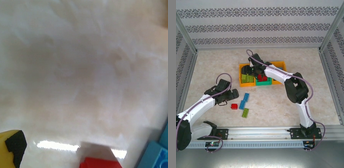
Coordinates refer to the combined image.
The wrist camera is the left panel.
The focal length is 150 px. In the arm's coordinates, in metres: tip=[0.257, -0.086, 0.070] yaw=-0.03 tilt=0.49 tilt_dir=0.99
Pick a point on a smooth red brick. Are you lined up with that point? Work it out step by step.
Smooth red brick: pixel (101, 167)
Where the gripper would land: (82, 115)
Error right in the image ~ 0.016 m
Error up in the image ~ -0.049 m
Image right, in the arm's axes = (cos(yaw), sin(yaw)) = (cos(-0.03), sin(-0.03)) = (1.000, -0.030)
Image up, in the arm's axes = (-sin(yaw), cos(yaw)) = (0.030, 1.000)
Move = error right * image right + error up * image up = 0.016 * (1.000, -0.030) + (-0.049) * (0.030, 1.000) = (0.015, -0.049) m
Goal = tip + move = (0.257, -0.086) + (0.015, -0.049) = (0.272, -0.135) m
Distance to move = sqrt(0.015**2 + (-0.049)**2) = 0.051 m
Lined up (within 0.02 m)? 0.051 >= 0.02, so no
